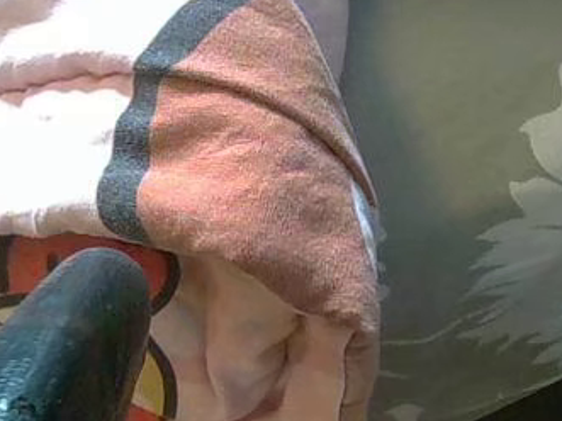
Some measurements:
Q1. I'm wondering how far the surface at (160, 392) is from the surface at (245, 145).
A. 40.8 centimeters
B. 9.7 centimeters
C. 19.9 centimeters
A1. B. 9.7 centimeters

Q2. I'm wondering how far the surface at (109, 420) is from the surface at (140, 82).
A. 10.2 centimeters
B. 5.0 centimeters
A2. A. 10.2 centimeters

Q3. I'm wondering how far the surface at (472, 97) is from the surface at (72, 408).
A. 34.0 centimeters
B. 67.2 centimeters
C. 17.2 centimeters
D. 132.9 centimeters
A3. C. 17.2 centimeters

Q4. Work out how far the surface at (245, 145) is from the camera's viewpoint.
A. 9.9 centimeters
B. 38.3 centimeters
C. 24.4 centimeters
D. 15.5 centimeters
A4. D. 15.5 centimeters

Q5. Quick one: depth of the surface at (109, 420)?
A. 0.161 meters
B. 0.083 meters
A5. B. 0.083 meters

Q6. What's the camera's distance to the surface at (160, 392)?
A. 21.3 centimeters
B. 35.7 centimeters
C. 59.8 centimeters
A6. A. 21.3 centimeters

